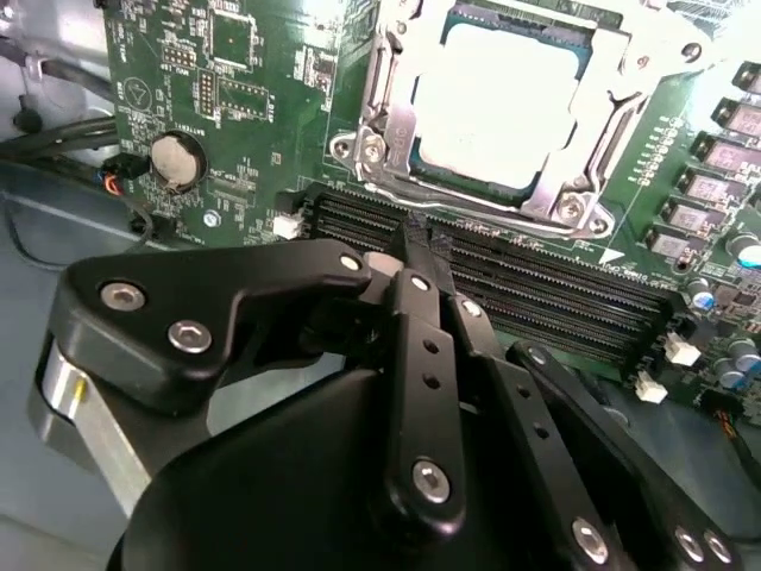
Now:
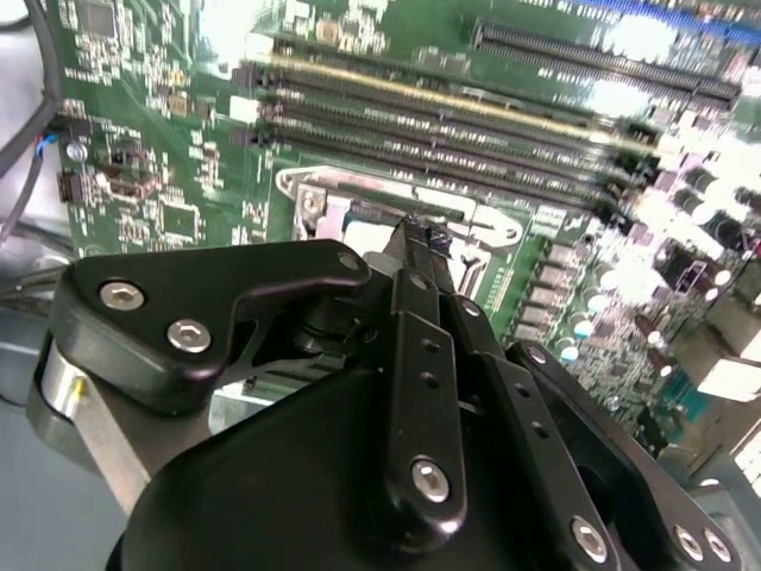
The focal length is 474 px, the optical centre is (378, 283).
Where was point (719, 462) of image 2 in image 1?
out of view
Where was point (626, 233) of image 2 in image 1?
out of view
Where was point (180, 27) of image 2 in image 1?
out of view
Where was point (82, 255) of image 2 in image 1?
[121, 91]
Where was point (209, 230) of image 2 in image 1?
[268, 52]
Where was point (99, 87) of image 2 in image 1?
out of view
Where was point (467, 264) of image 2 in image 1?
[616, 103]
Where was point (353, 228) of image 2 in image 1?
[456, 37]
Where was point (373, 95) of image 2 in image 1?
out of view
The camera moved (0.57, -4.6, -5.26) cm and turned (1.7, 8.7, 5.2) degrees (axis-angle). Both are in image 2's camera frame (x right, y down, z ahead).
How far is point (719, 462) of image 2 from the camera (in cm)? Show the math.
Same point in image 1: out of view, so can't triangulate
Estimated depth ≈ 20.6 cm
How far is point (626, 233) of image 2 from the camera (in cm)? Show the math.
Same point in image 1: out of view, so can't triangulate
Estimated depth ≈ 17.3 cm
